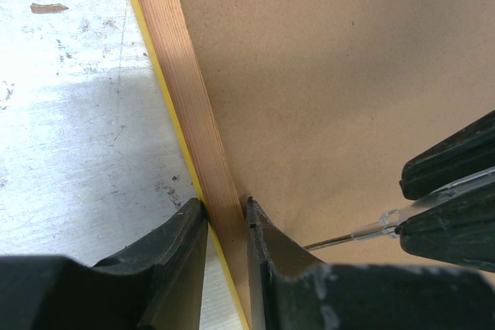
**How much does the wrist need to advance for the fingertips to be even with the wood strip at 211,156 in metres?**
0.008

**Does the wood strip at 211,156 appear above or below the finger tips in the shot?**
above

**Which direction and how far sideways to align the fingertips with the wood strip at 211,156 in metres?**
left by 0.005

